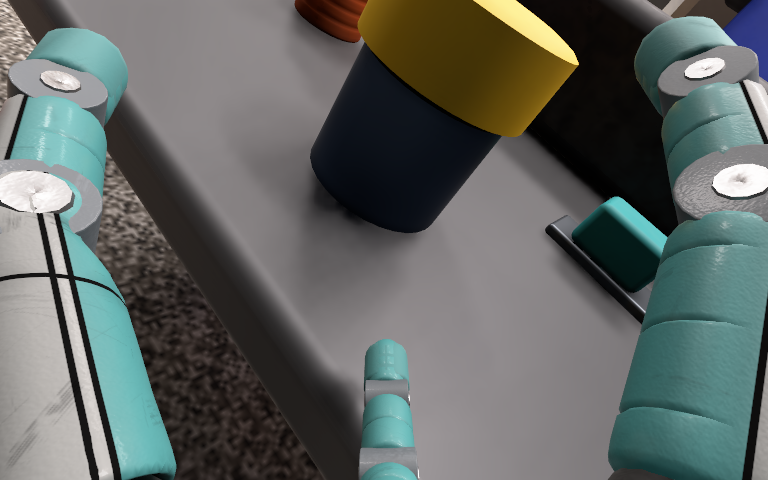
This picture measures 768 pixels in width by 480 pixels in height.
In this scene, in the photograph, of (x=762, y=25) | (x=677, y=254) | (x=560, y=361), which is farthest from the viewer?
(x=762, y=25)

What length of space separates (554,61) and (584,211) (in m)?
0.370

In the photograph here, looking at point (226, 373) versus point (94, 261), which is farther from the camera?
point (226, 373)

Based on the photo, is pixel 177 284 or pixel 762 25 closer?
pixel 177 284

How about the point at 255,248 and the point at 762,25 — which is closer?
the point at 255,248

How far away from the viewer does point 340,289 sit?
0.240 m

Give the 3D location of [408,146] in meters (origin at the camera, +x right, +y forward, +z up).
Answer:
(0.015, 0.262, 0.056)

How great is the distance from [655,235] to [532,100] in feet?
0.798

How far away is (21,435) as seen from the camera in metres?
0.047

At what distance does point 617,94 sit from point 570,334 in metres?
0.424

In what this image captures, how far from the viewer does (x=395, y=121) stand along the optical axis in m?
0.257

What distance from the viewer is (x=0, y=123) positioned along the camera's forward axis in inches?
2.95

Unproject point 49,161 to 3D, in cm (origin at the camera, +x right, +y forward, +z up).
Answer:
(-5.5, 7.2, 1.3)

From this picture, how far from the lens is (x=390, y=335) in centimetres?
23.5

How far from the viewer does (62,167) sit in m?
0.072

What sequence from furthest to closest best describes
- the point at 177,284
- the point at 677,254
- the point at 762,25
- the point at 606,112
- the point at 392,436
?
the point at 762,25
the point at 177,284
the point at 606,112
the point at 392,436
the point at 677,254

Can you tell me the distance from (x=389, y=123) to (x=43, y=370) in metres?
0.228

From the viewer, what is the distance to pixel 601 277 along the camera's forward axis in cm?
41.6

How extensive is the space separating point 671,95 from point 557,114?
622mm

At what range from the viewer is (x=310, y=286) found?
23.1 centimetres

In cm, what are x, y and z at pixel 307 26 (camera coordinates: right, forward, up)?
(-8.9, 50.9, 24.9)

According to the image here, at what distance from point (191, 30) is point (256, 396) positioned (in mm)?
907

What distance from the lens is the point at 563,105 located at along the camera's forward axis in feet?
2.117
